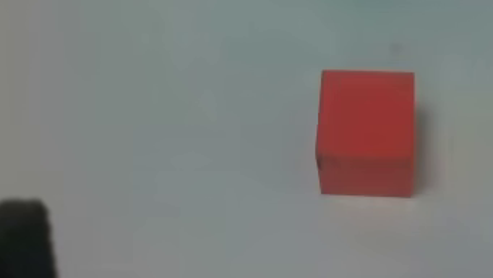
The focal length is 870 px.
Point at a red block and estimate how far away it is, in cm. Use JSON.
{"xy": [365, 142], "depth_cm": 35.4}
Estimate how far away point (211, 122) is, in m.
0.405
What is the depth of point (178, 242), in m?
0.368
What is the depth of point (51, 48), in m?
0.436
